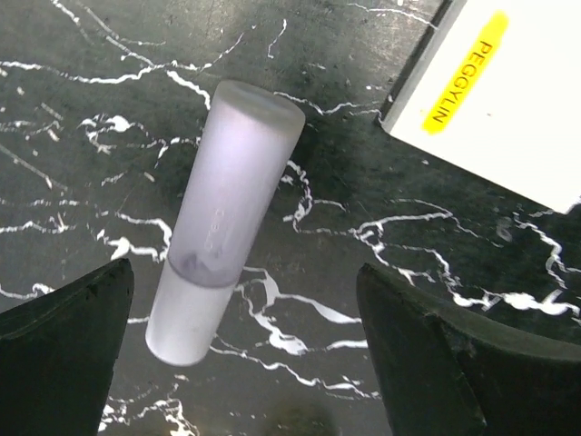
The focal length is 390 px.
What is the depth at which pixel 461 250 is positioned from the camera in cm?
17.8

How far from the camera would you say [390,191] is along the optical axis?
0.539 feet

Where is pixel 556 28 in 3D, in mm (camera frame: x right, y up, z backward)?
(80, 58, -128)

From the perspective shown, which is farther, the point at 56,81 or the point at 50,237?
the point at 50,237

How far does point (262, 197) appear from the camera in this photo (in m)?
0.137

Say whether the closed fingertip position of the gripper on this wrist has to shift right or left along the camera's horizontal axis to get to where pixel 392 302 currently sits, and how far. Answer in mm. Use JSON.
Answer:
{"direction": "right", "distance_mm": 47}

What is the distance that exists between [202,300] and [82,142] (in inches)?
3.13

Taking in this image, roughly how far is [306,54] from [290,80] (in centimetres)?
1.0

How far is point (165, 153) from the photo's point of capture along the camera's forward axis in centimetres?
15.3

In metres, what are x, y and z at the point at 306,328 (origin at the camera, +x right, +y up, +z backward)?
(0.007, -0.055, -0.196)

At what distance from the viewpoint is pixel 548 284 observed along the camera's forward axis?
0.618ft

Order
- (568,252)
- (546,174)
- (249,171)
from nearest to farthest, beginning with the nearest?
(249,171)
(546,174)
(568,252)

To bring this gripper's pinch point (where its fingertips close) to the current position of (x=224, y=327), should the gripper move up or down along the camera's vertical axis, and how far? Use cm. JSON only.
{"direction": "down", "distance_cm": 3.6}

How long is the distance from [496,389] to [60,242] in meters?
0.173

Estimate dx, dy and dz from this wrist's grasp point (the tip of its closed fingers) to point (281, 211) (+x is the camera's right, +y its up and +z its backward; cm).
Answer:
(1.4, 2.2, -1.8)

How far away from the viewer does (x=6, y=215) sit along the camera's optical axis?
0.531ft

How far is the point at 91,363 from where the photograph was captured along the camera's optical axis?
0.344ft

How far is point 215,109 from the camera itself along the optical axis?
12.6cm

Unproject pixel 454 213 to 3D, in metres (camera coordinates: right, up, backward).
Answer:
(0.067, 0.002, -0.170)

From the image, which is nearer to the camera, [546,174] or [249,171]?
[249,171]

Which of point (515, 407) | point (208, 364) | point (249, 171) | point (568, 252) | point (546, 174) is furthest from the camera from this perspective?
point (208, 364)

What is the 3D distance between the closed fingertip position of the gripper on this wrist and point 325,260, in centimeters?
4.5

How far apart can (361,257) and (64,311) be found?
4.87 inches

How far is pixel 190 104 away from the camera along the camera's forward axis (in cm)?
14.5

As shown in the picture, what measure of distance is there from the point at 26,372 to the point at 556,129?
0.559 ft

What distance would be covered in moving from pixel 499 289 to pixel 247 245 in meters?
0.122
